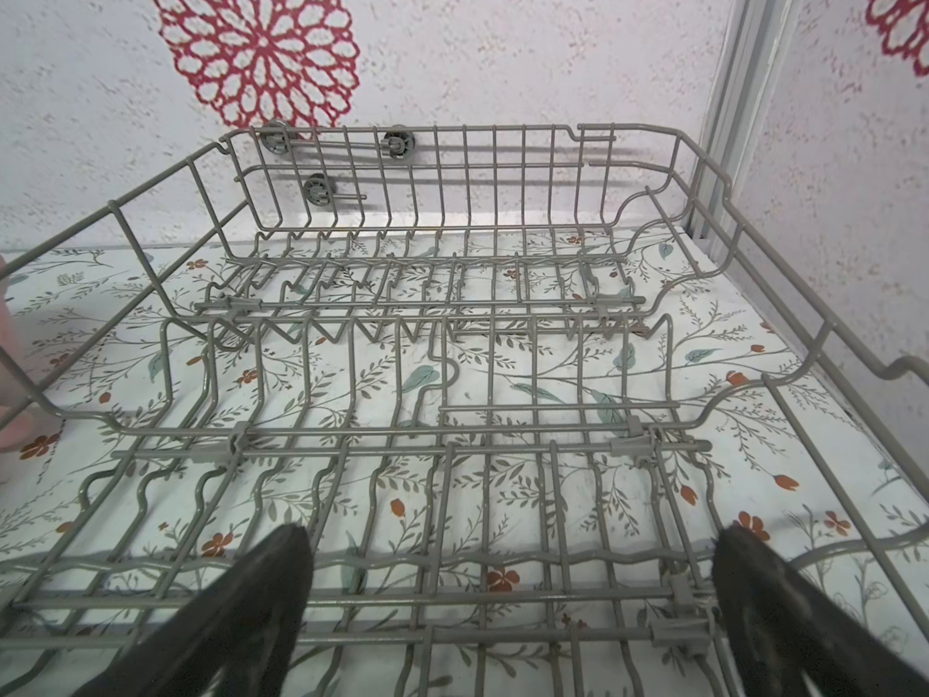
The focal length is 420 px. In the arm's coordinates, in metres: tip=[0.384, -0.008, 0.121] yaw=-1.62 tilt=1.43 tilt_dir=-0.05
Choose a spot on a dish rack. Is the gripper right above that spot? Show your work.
Dish rack: at (415, 252)
Where the gripper would land: below the picture
Gap right in the picture ≈ -0.091 m
Gap up in the picture ≈ 0.323 m
Picture right, in the arm's axes = (cos(yaw), sin(yaw)) = (cos(-1.62), sin(-1.62)) = (-0.049, -0.999)
Picture up, in the arm's axes = (-sin(yaw), cos(yaw)) = (0.999, -0.049)
Move = gap right · picture right + gap up · picture up = -0.091 · (-0.049, -0.999) + 0.323 · (0.999, -0.049) = (0.327, 0.075) m
Goal = tip + move = (0.384, -0.008) + (0.327, 0.075) = (0.711, 0.067) m
Length of the move = √(0.327² + 0.075²) = 0.335 m
Lined up (within 0.02 m)? 0.335 ≥ 0.02, so no
